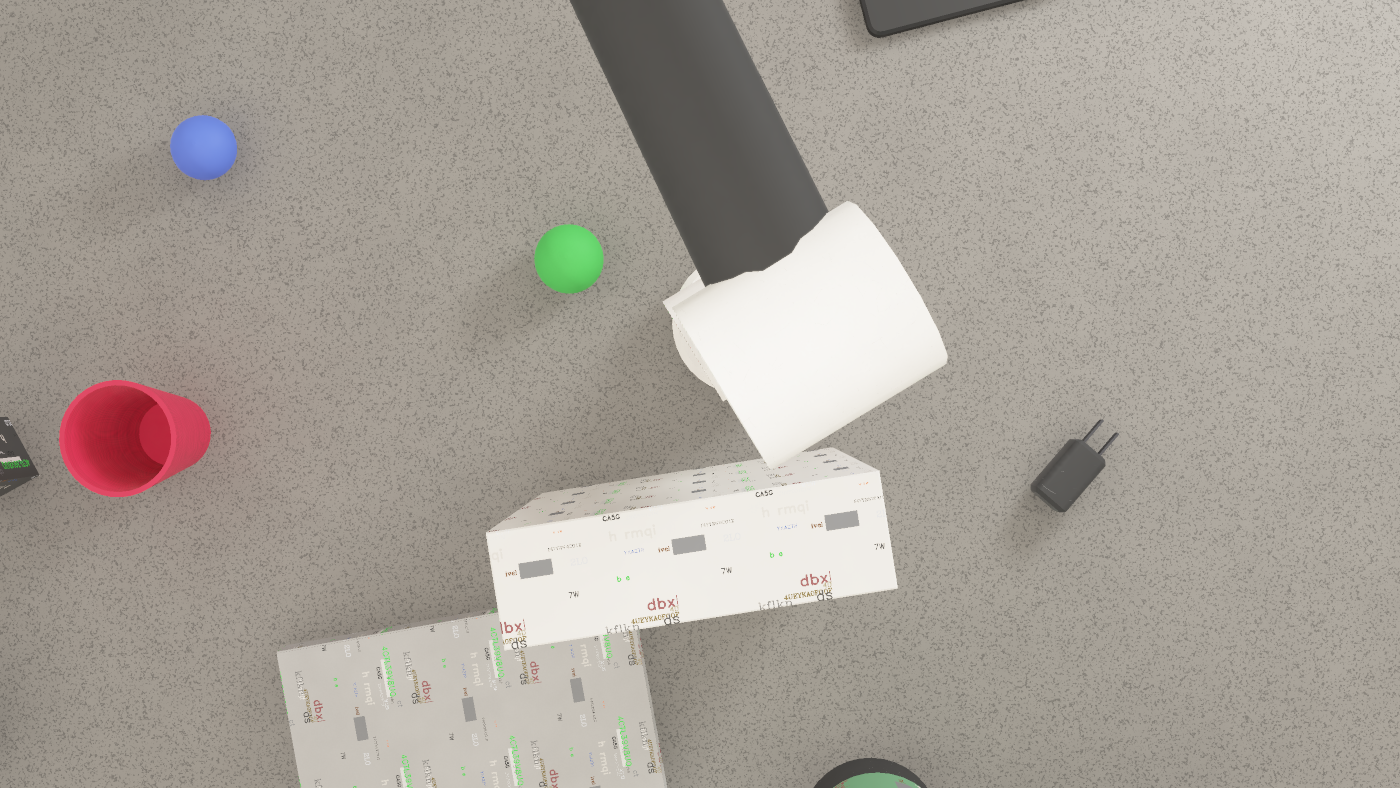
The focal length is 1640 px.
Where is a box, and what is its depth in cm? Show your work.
Position in the image: (690, 547)
Edges: (493, 576), (885, 514)
Apparent size = √((885 - 493)² + (576 - 514)²) = 397 px
True size ≈ 18.5 cm
Distance = focal length · true size / apparent size = 1640 · 18.5 / 397 = 76.4 cm
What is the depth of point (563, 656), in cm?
101.5
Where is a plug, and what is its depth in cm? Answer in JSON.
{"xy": [1070, 472], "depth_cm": 101.5}
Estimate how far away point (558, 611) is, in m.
0.766
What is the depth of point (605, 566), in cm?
76.6
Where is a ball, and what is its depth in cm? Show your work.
Position in the image: (203, 147)
Edges: (170, 147), (236, 147)
Apparent size = 236 - 170 = 66 px
True size ≈ 3.9 cm
Distance = focal length · true size / apparent size = 1640 · 3.9 / 66 = 96.9 cm
